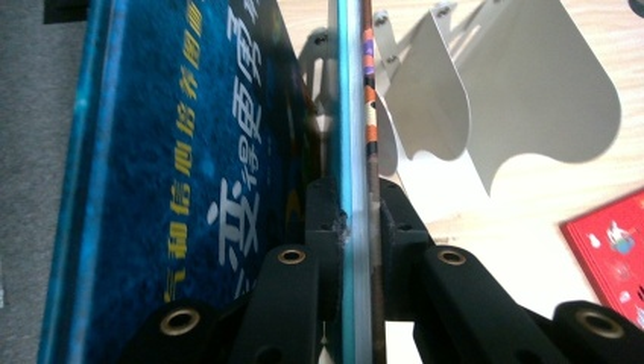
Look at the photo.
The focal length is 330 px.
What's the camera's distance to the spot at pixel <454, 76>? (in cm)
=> About 22 centimeters
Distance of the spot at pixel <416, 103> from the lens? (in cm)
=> About 29 centimeters
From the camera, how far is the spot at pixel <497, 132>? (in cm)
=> About 31 centimeters
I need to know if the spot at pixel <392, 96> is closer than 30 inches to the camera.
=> Yes
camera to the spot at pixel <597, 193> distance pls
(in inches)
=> About 14 inches
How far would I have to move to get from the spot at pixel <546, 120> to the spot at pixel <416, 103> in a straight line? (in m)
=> About 0.10 meters
